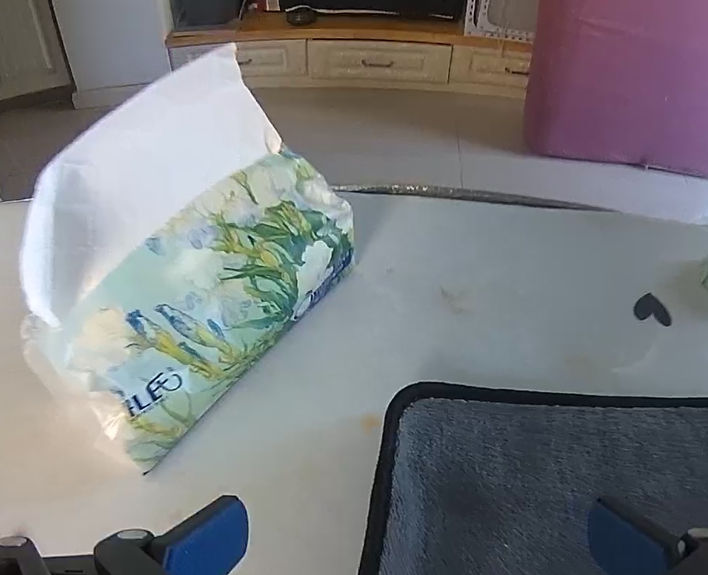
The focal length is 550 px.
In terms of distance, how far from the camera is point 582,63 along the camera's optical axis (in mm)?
1373

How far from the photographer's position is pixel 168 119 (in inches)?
9.62

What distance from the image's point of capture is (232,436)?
0.880 ft

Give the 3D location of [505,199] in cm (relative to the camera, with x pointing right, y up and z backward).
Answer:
(10.7, 6.5, -38.3)

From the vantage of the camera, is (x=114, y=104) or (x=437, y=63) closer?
(x=437, y=63)

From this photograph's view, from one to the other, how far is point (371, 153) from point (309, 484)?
1.43m

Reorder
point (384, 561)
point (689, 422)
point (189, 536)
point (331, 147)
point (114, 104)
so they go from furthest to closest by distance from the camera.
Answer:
point (114, 104)
point (331, 147)
point (689, 422)
point (384, 561)
point (189, 536)

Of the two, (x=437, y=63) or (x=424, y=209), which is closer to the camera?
(x=424, y=209)

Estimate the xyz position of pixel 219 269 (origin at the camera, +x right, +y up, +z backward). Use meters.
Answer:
(-0.063, 0.009, -0.253)

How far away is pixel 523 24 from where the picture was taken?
5.173ft

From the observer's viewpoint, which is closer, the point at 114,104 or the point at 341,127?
the point at 341,127

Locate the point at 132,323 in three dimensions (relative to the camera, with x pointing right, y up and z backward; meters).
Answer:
(-0.096, -0.013, -0.226)

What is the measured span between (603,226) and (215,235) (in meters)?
0.27

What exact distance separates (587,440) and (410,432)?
9.1 centimetres

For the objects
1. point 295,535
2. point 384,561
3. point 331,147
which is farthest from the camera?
point 331,147

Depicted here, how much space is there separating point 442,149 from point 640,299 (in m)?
1.36

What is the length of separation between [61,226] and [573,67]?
150.8 centimetres

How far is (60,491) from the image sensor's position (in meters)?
0.25

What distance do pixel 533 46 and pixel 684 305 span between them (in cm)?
139.2

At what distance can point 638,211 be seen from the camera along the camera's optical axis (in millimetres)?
1462

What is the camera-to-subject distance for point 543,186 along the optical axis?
151.2 cm

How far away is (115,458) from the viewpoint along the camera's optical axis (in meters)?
0.26

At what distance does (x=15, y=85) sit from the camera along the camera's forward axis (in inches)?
73.22
